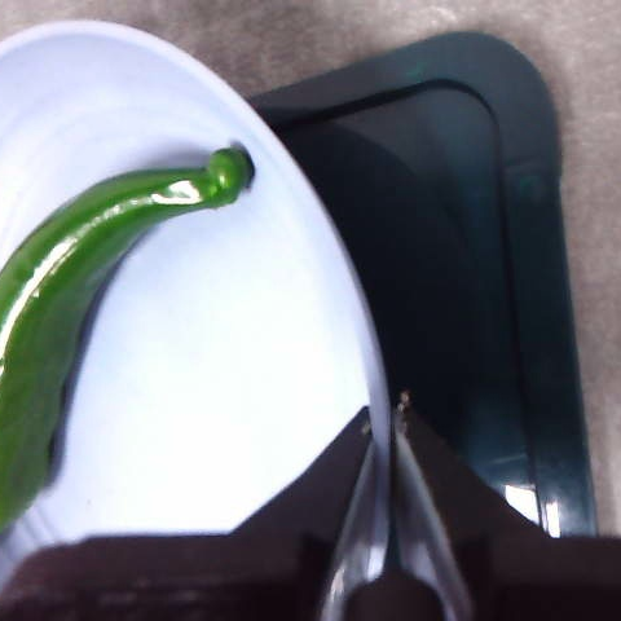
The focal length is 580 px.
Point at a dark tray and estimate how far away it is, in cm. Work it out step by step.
Pixel: (424, 145)
Opposite edges: (380, 57), (593, 500)
Apparent size = sqrt((593 - 380)^2 + (500 - 57)^2) = 492 px
Real size: about 12.0 cm
Distance from the camera = focal length * real size / apparent size = 580 * 12.0 / 492 = 14.1 cm
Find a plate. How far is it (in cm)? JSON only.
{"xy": [233, 356], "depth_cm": 16.4}
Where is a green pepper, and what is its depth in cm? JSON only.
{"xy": [22, 343], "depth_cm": 17.0}
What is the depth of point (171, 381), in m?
0.176
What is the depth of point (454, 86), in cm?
14.4
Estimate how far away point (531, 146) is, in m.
0.135
